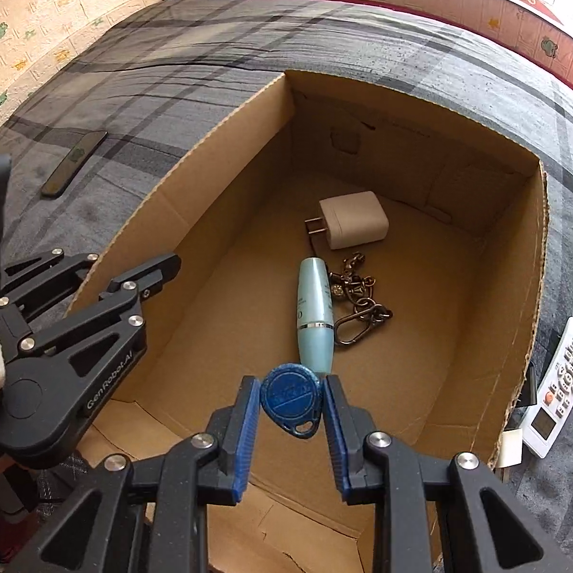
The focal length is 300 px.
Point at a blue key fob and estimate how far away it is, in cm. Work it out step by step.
Position in the image: (292, 398)
Edges: (284, 430), (298, 364)
Apparent size = sqrt((298 - 284)^2 + (430 - 364)^2) = 67 px
True size: about 2.8 cm
Distance from the camera = focal length * true size / apparent size = 300 * 2.8 / 67 = 12.5 cm
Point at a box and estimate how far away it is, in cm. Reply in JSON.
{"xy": [540, 264], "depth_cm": 11.0}
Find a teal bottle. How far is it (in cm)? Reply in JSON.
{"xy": [316, 308], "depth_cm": 20.4}
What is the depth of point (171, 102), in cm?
37.5
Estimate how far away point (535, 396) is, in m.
0.160
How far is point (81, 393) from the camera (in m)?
0.084
